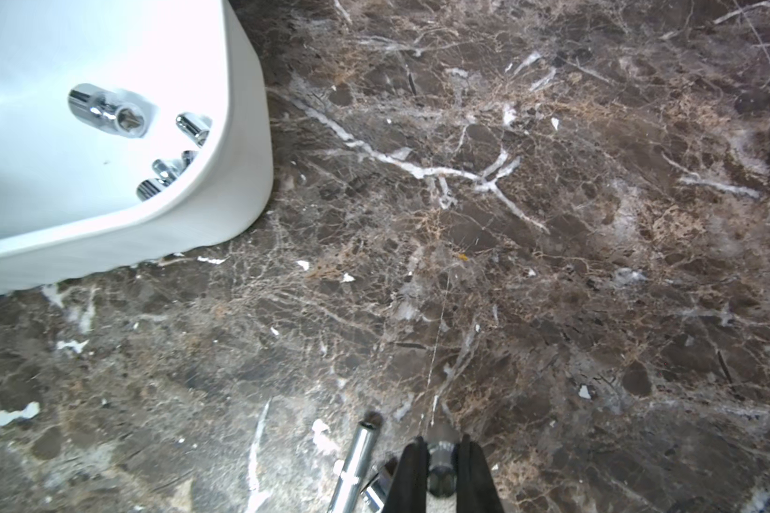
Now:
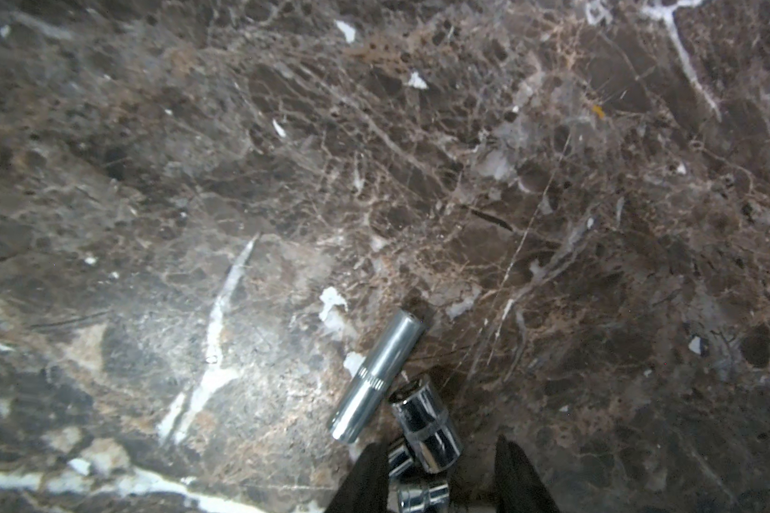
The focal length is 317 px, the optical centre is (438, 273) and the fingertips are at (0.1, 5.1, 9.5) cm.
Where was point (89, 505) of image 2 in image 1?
out of view
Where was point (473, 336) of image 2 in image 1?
[415, 428]
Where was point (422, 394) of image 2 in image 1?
[382, 480]
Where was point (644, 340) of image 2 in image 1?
[542, 399]
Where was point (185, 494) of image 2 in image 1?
out of view
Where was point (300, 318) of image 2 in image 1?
[302, 445]
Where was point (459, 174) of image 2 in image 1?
[384, 324]
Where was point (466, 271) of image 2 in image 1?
[401, 385]
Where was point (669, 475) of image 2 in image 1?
[598, 504]
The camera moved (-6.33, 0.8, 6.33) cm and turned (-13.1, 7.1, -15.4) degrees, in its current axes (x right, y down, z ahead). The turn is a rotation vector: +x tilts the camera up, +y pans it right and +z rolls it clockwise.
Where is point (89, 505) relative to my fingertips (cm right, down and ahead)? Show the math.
Match in image 1: out of view, so can't triangulate
Depth by eye ≈ 10.6 cm
Right of the camera ≈ -11.7 cm
Down from the camera ≈ 7.3 cm
Offset = (right, down, depth) - fingertips = (-11.7, 7.3, 10.6) - (0.1, 5.1, 9.5) = (-11.8, 2.2, 1.1) cm
Would closing now pinch that exact spot? no
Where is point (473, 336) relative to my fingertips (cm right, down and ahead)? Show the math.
Match in image 1: (415, 428)
Lens distortion: small
With the camera's turn undone = (415, 428) rotated by (13.1, -7.1, 15.4) degrees = (349, 333)
Disparity in x = 349 - 473 = -124 px
Pixels from centre = 349 - 438 = -89 px
Depth = (focal length × move right - pixels from centre × move ahead) / disparity = (317 × (-6.33) - (-89) × 6.33) / (-124) = (-2006.61 - (-563.37)) / (-124) = -1443.24 / (-124) = 11.6 cm
Right of the camera = (x - centre x) × depth / focal length = (473 - 438) × 11.6 / 317 = 1.3 cm
Down from the camera = (y - centre y) × depth / focal length = (336 - 273) × 11.6 / 317 = 2.3 cm
Offset = (right, down, depth) - fingertips = (1.3, 2.3, 11.6) - (0.1, 5.1, 9.5) = (1.2, -2.8, 2.1) cm
Would closing now pinch that exact spot? no
